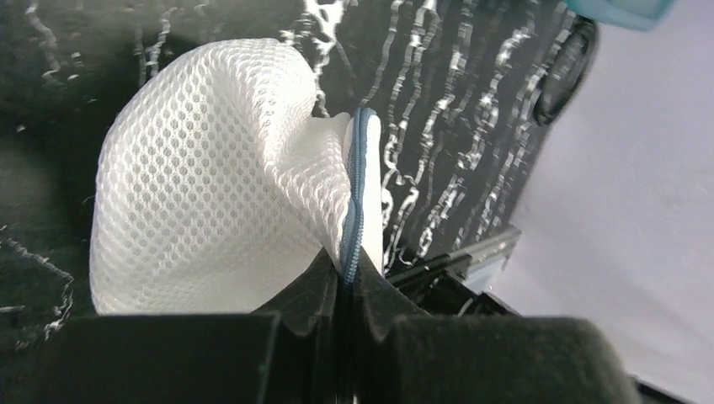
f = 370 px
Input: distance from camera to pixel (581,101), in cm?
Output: 59.1 cm
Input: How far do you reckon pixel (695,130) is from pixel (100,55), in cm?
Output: 68.6 cm
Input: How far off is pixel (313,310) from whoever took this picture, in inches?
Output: 3.1 in
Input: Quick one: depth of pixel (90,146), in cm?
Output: 16.8 cm
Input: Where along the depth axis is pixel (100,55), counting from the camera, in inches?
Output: 6.1 in
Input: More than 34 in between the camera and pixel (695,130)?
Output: no
